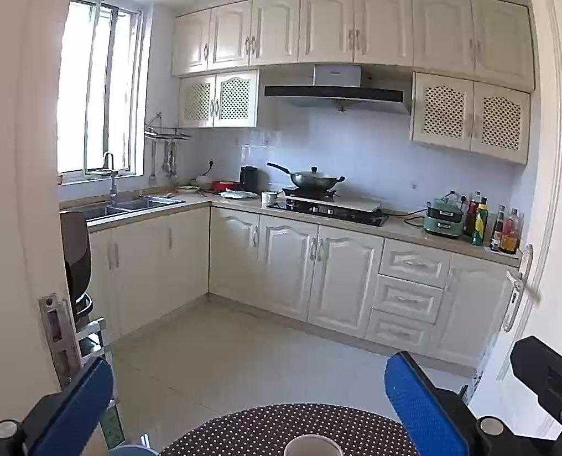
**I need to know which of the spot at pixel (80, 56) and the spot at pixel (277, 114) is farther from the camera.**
the spot at pixel (277, 114)

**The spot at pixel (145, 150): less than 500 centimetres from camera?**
yes

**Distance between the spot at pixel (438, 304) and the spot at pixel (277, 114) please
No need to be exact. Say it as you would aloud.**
one hundred seventy-seven centimetres

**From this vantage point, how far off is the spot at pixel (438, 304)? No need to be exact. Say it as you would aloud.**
one hundred seventy-four centimetres

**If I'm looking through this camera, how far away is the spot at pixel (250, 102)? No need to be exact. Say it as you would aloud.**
two hundred thirty-four centimetres

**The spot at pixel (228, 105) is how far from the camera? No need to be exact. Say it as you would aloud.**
two hundred forty-three centimetres

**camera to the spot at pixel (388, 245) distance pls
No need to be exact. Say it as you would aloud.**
one hundred eighty-four centimetres

